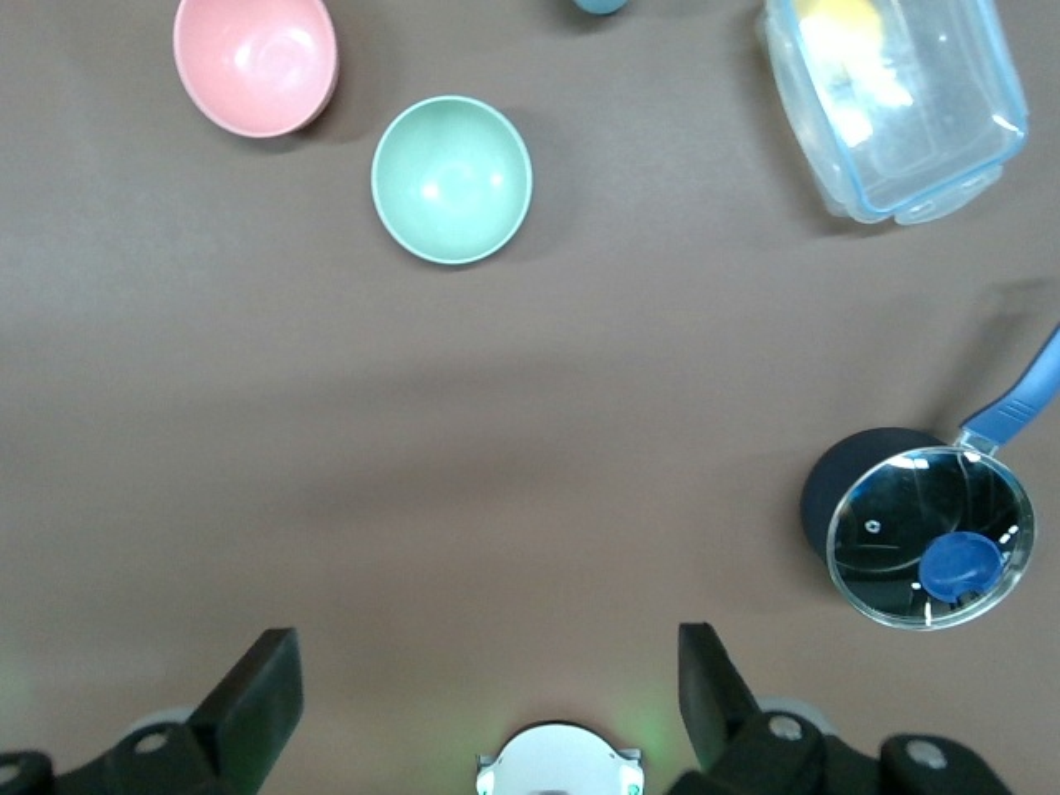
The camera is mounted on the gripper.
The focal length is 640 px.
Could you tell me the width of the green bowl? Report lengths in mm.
About 137 millimeters across.

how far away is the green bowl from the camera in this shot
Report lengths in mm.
Somewhere near 577 millimeters.

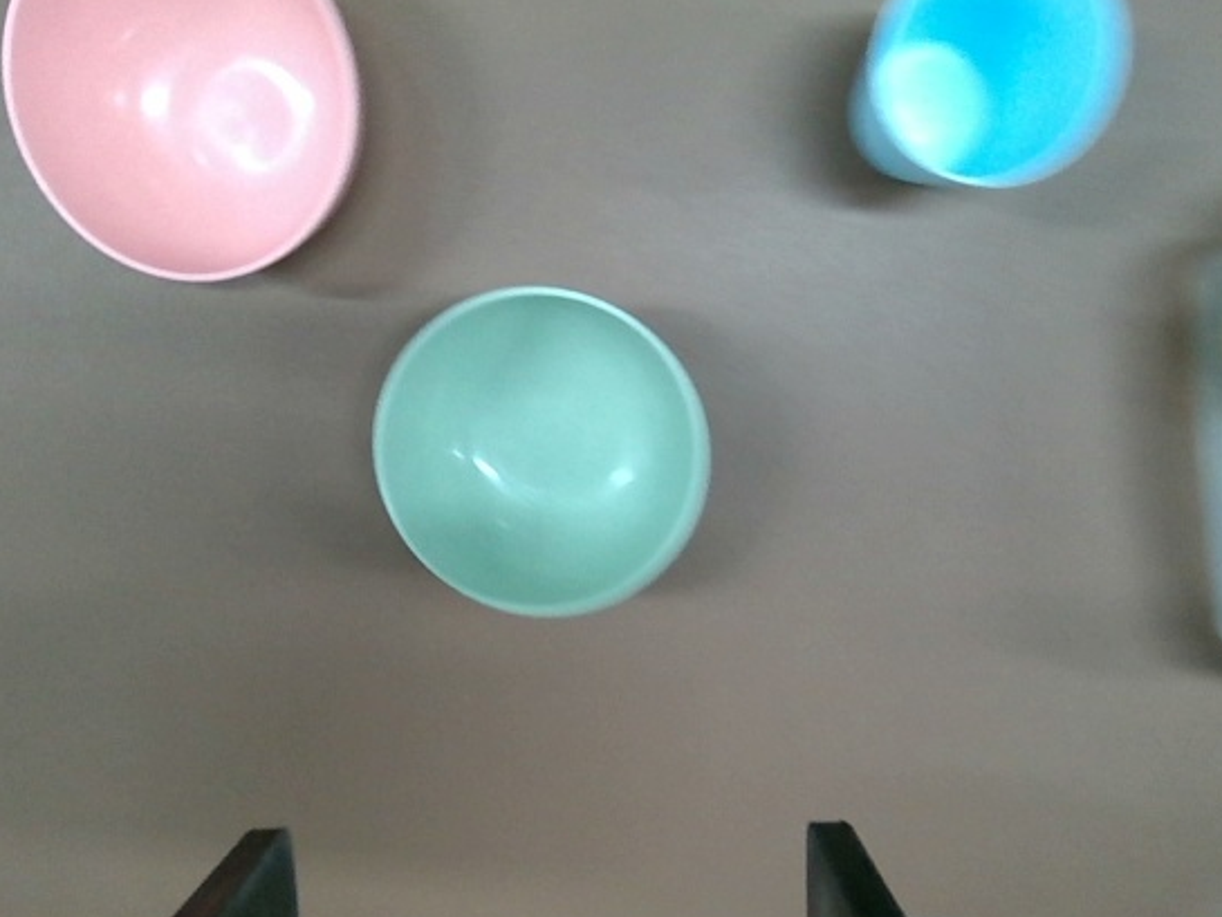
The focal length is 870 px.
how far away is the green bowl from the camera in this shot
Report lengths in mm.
Somewhere near 403 millimeters.

